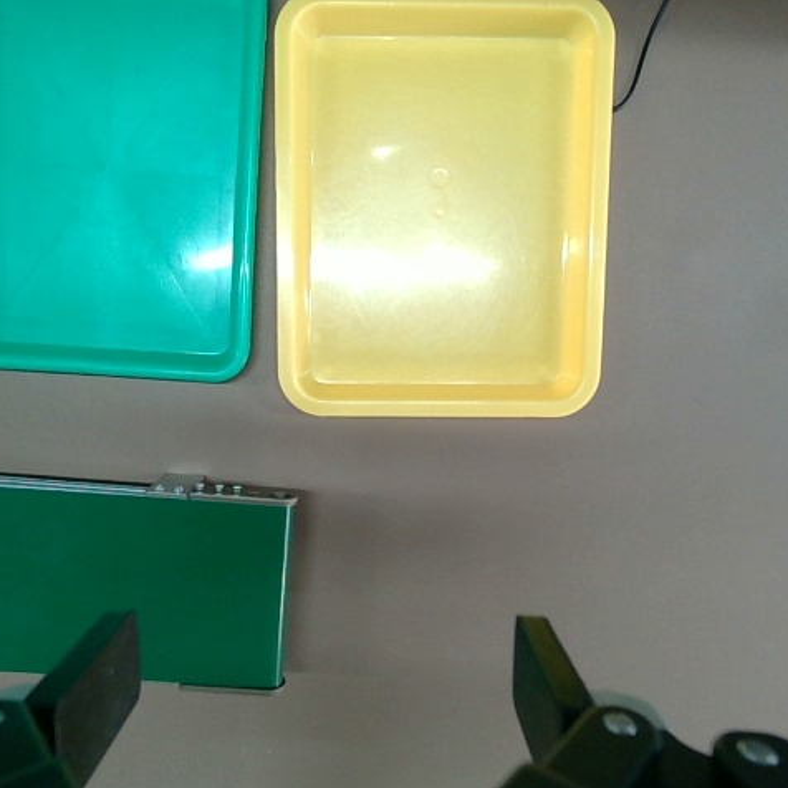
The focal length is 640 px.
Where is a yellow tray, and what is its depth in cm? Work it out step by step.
Position in the image: (442, 123)
Edges: (278, 207), (606, 207)
Size in the image = 606 - 278 = 328 px
True size ≈ 26.2 cm
Distance from the camera = focal length · true size / size in the image = 640 · 26.2 / 328 = 51.1 cm
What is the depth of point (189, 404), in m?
0.55
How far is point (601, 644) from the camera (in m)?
0.58
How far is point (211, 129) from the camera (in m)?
0.53
